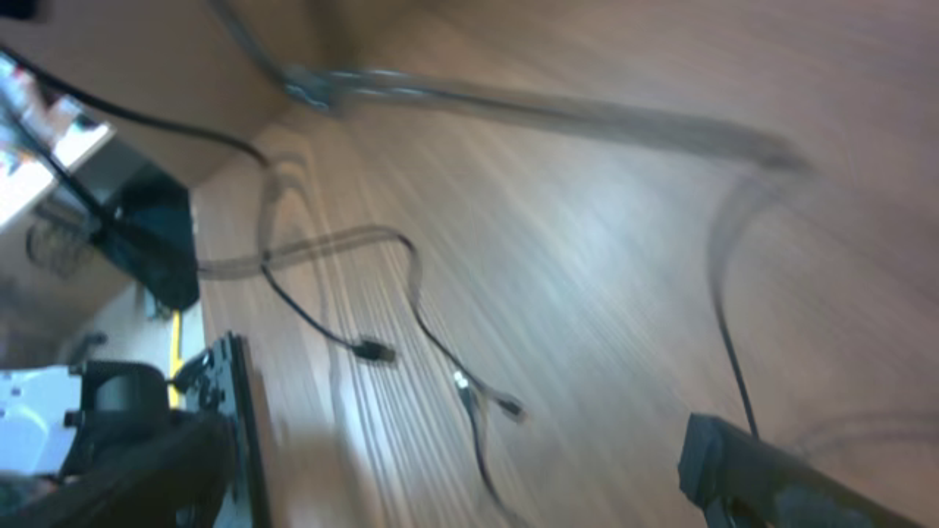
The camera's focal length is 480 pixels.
1. How far does the hand need to go straight ahead to be even with the black plug @ (373, 351) (centimeters)? Just the number.
31.9
2. How far left/right must the TCP travel to sit in line with the black plug @ (373, 351) (centimeters)?
9.2 to the left
